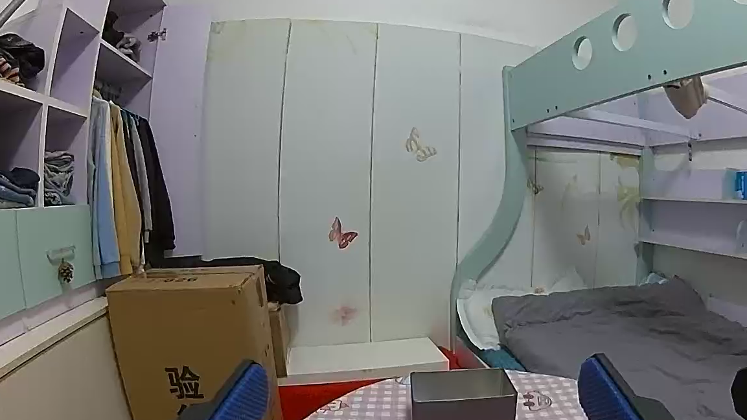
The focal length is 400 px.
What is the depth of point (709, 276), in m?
1.626
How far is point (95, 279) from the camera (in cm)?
90.4
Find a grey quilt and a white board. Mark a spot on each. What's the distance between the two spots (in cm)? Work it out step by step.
Grey quilt: pixel (678, 352), depth ≈ 113.1 cm
White board: pixel (419, 63), depth ≈ 168.2 cm
Difference across the image ≈ 148.5 cm
Depth difference = 168.2 − 113.1 = 55.1 cm
Total distance = √(difference across the image² + depth difference²) = √(148.5² + 55.1²) = 158.4 cm
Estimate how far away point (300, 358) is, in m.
1.542
